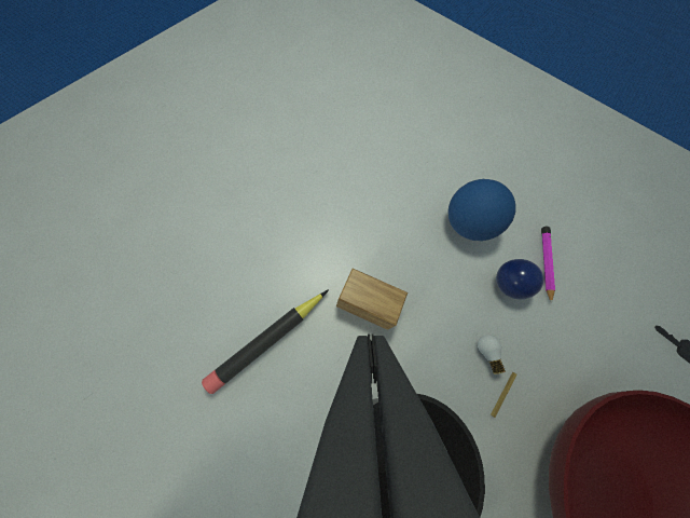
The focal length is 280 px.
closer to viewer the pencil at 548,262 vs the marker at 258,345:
The marker
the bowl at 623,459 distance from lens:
26.0 cm
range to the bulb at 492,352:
26.9 cm
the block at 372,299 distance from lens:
25.8 cm
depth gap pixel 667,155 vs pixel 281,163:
6.3 cm
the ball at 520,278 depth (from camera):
27.7 cm
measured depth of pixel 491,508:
24.1 cm
